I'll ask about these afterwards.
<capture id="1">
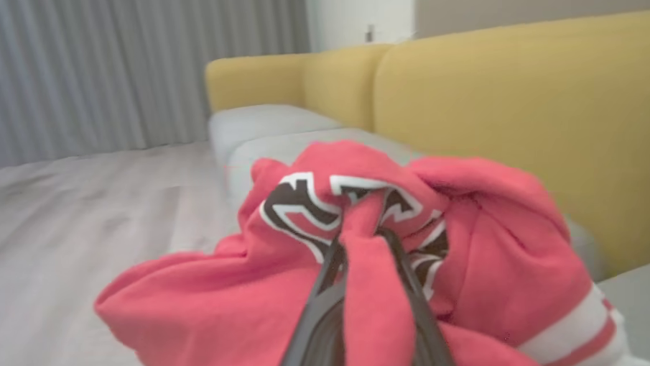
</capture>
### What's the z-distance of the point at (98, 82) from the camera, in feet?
10.1 ft

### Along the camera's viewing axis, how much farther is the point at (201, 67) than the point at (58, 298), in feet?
7.0 ft

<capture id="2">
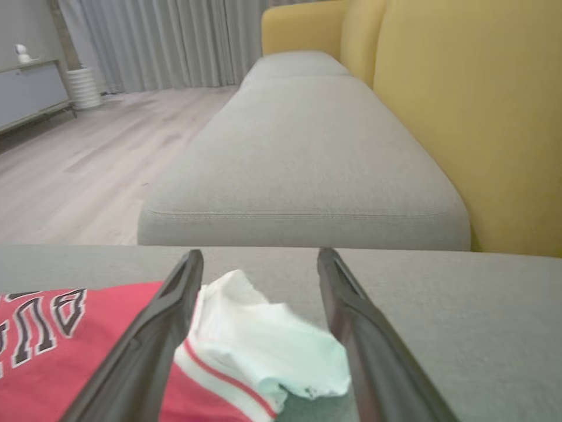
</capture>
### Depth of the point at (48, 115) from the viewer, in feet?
8.4 ft

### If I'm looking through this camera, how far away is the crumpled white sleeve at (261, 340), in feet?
0.6 ft

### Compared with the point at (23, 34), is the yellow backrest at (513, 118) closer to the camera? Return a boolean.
true

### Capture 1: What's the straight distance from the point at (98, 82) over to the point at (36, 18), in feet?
1.9 ft

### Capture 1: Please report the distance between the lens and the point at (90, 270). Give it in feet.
4.2 ft

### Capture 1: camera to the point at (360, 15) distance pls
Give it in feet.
7.4 ft

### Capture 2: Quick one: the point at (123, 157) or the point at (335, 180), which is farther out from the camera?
the point at (123, 157)

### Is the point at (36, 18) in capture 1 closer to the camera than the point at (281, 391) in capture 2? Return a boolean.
false

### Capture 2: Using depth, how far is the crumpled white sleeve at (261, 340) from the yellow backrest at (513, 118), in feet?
1.5 ft

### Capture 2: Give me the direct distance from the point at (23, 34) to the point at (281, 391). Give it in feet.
11.5 ft

